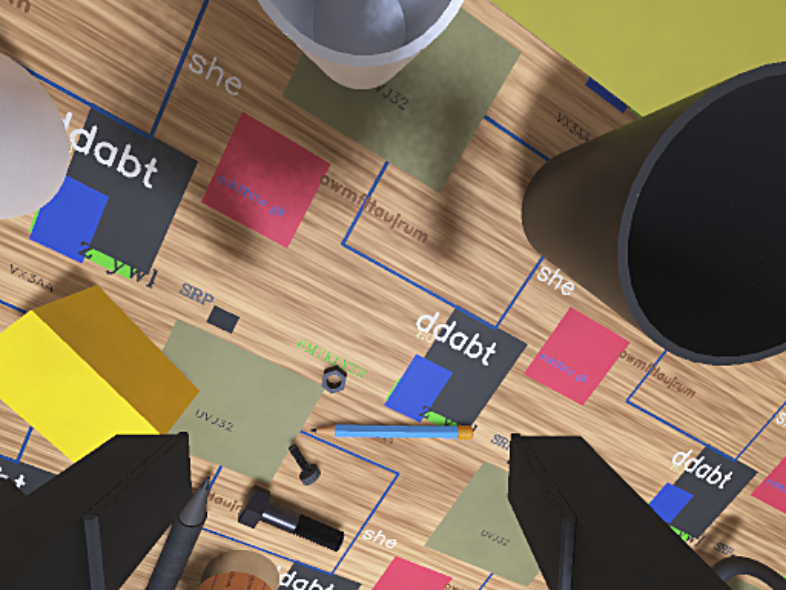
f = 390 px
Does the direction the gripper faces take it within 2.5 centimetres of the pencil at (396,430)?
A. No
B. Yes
A.
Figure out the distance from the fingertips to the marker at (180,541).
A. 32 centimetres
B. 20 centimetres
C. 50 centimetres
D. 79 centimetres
B.
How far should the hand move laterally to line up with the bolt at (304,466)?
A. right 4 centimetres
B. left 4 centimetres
B.
